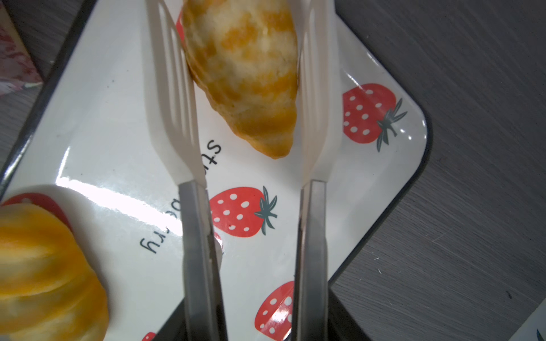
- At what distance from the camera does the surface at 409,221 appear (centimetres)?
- That's 20.6 cm.
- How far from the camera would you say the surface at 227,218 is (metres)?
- Depth: 0.171 m.
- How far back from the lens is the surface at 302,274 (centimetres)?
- Its depth is about 6.8 cm.
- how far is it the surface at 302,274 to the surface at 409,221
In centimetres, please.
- 20.2 cm
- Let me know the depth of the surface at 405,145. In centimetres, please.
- The camera is 17.5 cm from the surface at 405,145.
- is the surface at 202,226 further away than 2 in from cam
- Yep
